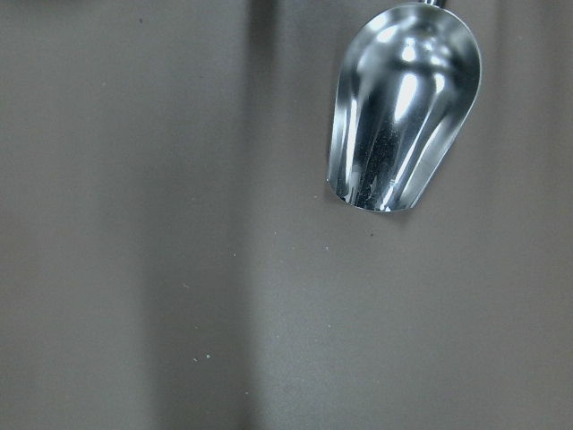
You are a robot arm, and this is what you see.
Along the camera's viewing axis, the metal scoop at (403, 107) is 31 centimeters out.
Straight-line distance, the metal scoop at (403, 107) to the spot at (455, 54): 5 centimeters.
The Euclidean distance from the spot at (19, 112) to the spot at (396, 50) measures 30 centimeters.
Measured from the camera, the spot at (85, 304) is 34 centimeters away.
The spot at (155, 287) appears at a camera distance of 34 centimeters.
